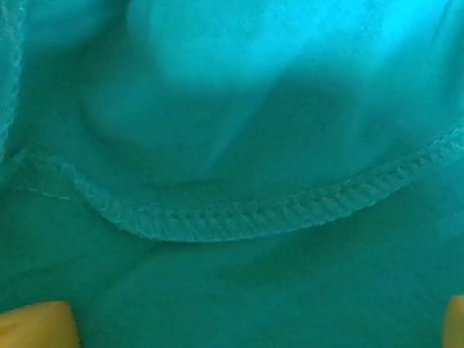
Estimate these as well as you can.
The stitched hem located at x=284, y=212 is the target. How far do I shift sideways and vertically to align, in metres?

0.005 m to the right and 0.017 m up in the gripper's own frame.

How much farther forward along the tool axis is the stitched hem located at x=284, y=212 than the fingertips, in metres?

Close to 0.011 m.

